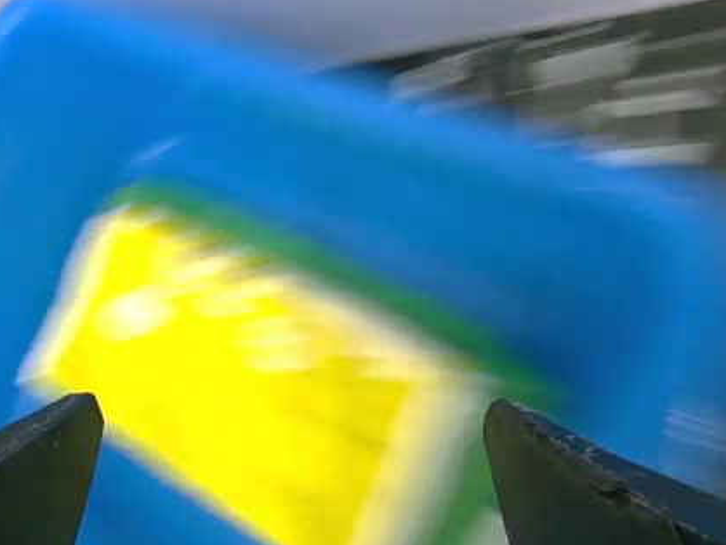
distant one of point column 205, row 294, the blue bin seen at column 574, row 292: point column 205, row 294
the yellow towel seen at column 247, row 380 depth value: 35.5 cm
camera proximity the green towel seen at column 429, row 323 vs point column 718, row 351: point column 718, row 351
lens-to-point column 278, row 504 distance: 33.6 cm
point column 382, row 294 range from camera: 36.4 cm
